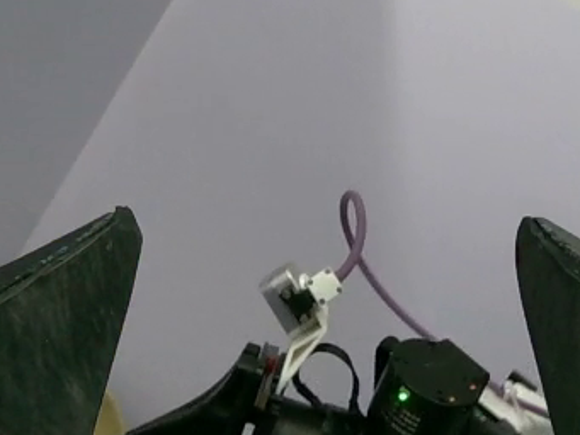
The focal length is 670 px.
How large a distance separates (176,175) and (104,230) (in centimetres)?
95.1

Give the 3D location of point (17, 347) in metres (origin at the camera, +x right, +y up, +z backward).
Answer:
(-0.040, -0.019, -0.104)

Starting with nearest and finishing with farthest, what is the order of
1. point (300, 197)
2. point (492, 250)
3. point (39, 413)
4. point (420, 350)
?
point (39, 413) → point (420, 350) → point (492, 250) → point (300, 197)

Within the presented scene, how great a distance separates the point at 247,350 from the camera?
1.486 feet

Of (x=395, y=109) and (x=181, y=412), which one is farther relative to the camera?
(x=395, y=109)

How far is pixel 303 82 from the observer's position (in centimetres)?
100.2

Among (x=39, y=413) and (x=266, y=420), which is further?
(x=266, y=420)

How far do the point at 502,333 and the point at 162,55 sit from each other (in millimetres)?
682

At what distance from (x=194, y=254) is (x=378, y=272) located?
0.292m

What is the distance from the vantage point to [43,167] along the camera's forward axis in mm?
1098

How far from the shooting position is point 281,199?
3.299ft

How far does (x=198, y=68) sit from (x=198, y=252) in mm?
292

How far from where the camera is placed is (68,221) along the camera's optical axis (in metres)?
1.146

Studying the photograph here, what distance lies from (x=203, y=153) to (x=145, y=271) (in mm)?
206

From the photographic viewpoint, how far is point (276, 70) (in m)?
1.019

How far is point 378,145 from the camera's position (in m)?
0.953

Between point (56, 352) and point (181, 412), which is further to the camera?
point (181, 412)

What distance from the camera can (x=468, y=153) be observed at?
0.905m

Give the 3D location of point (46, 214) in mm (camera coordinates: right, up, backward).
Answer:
(-407, 7, -1166)

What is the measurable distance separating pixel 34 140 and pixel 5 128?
6.3 cm

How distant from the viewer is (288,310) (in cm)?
43.3

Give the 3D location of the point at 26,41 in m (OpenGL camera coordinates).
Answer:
(-0.358, 0.241, -0.917)

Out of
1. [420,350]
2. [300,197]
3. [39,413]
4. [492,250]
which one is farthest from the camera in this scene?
[300,197]
